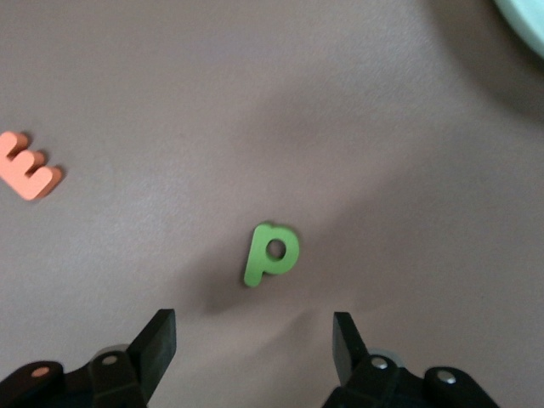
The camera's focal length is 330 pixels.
**How far apart are the surface at <146, 19> and the surface at <413, 195> in real space, point to point? Give it in meters.**
Around 0.160 m.

**How far apart are the surface at <164, 150> and the surface at <453, 234> in real space, point to point? Give it in meters.**
Around 0.156 m.

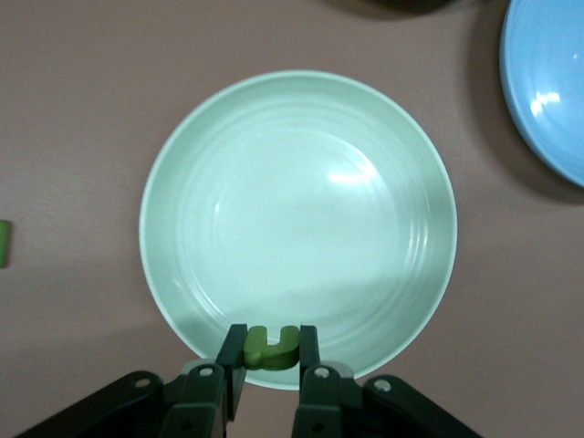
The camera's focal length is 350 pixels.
**How far apart are the surface at <182, 245> and the surface at <405, 21> in real space, point to point? Give it in meters.**
Around 0.218 m.

**How far apart are the surface at <333, 50> and the surface at <314, 221> in real space, point to point? Give it in meters.**
Around 0.118 m.

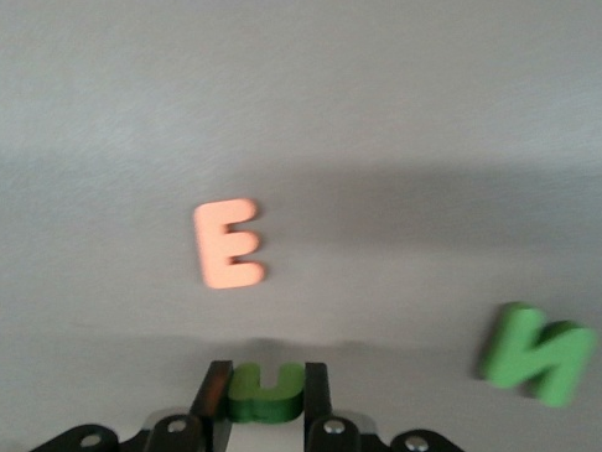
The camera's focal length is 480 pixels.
**How far apart are the surface at <240, 294> and the surface at <487, 250> in real space, point to point? Give it in meters.**
Around 0.094 m.

**How far apart are the surface at <66, 232> and the surface at <586, 325> in real space, point to point? Give it in meters.**
Around 0.201 m.

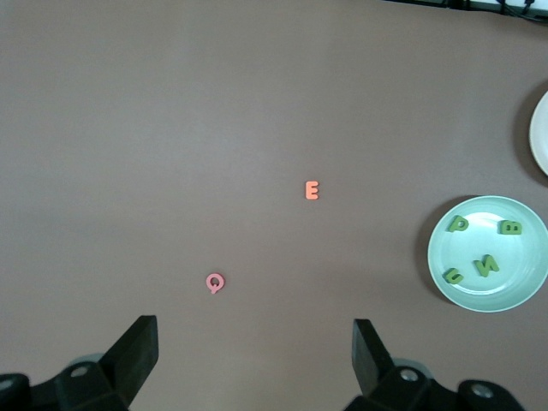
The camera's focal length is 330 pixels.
**How far apart are the surface at <406, 37> and the surface at <335, 151> in real space, point to point? Give it in meters.**
Around 0.229 m.

**How far apart are the surface at <527, 364> and the surface at <409, 181> in real space, point to point? Give it in meters.**
Around 0.384 m.

